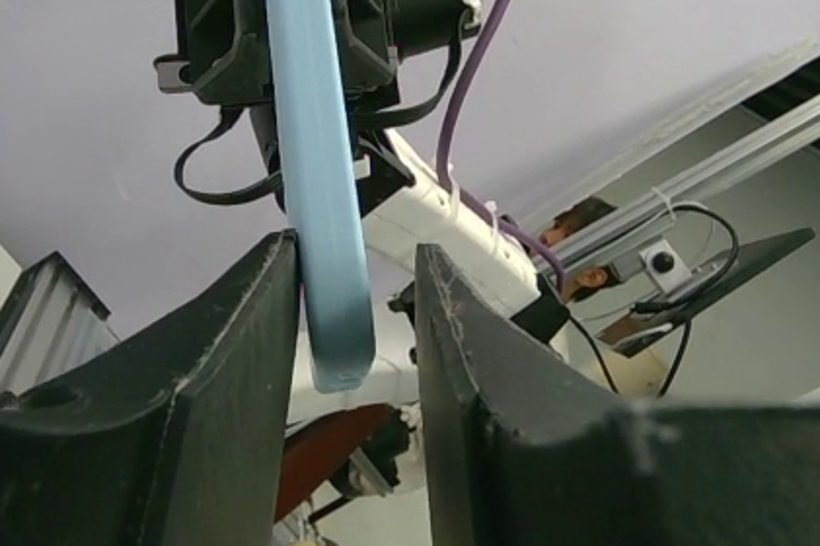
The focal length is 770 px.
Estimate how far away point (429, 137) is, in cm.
86.6
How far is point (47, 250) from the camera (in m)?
0.807
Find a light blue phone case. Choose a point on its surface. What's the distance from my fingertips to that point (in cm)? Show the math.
Where the fingertips would meet: pixel (355, 255), depth ≈ 14.9 cm
Light blue phone case: pixel (314, 139), depth ≈ 15.3 cm
Forward = object depth − fingertip depth = 15.3 − 14.9 = 0.4 cm
Right of the fingertips ≈ -0.8 cm
Down from the fingertips ≈ -2.3 cm
Distance = √(forward² + right² + down²) = √(0.4² + (-0.8)² + (-2.3)²) = 2.5 cm
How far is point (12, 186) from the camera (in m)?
0.773
